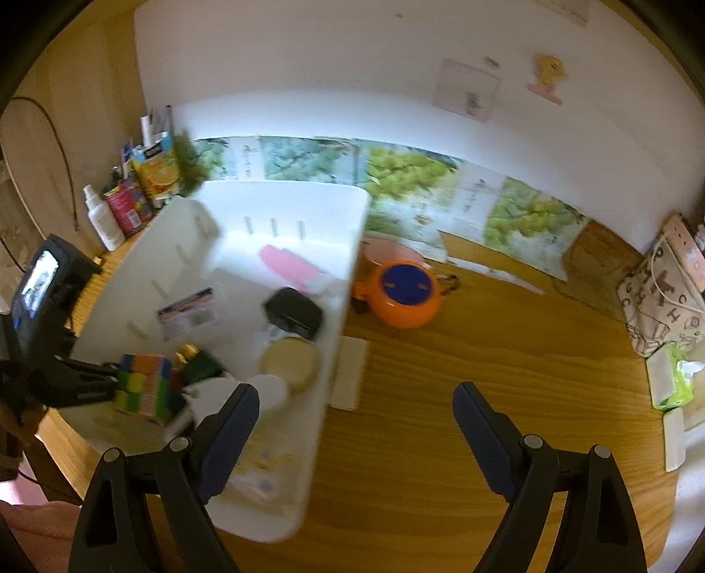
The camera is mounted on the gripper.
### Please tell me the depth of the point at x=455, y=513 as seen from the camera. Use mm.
180

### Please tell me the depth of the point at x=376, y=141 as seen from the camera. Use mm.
318

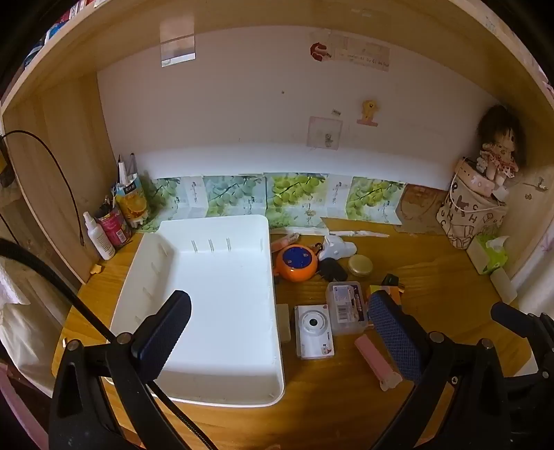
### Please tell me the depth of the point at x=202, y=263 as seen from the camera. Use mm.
413

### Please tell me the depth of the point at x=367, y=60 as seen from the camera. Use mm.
297

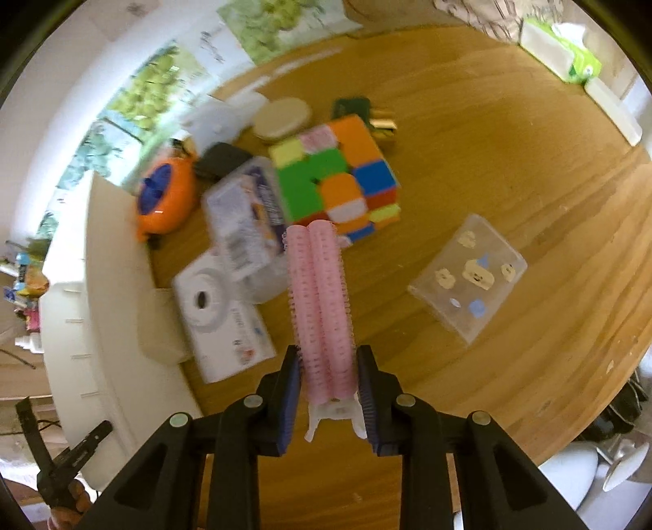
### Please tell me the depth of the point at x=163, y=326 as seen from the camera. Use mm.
163

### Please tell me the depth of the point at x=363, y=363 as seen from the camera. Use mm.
102

